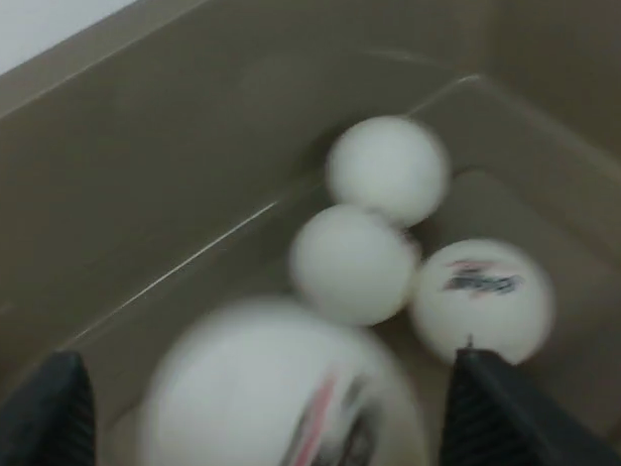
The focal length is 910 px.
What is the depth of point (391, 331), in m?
0.311
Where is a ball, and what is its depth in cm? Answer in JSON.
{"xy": [388, 158], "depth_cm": 32.0}
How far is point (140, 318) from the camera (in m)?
0.317
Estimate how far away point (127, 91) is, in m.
0.259
